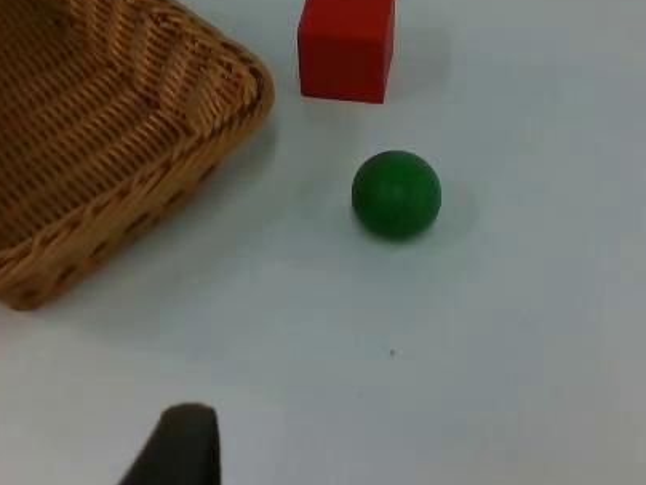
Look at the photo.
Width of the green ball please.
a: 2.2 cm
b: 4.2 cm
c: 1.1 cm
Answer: b
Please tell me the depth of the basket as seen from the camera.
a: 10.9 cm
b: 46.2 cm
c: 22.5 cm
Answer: b
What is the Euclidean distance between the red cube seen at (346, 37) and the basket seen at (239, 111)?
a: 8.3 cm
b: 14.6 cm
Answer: a
